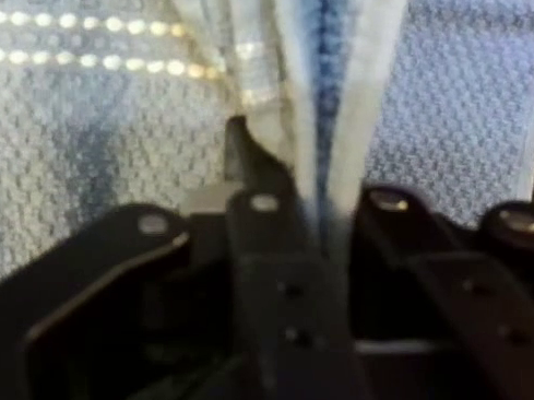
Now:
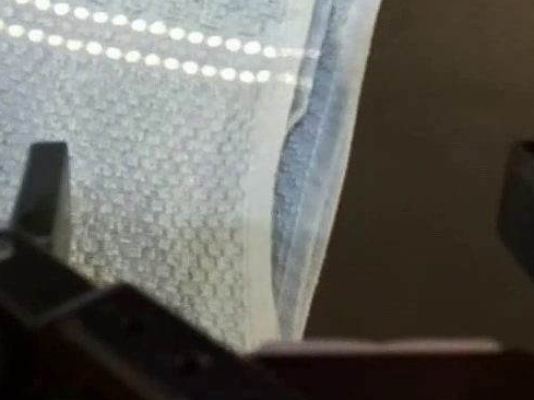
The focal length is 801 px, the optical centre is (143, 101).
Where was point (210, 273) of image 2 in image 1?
hidden
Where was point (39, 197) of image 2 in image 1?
on the gripper
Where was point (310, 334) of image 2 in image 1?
hidden
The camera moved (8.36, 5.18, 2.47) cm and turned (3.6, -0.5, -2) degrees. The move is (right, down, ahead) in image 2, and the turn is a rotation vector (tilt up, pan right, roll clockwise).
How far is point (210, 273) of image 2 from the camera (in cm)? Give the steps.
Same point in image 1: hidden, so can't triangulate
Depth by eye: about 23.0 cm
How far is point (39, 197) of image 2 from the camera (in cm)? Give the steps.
Same point in image 1: it moves with the camera, so can't triangulate
Depth by eye: about 13.7 cm
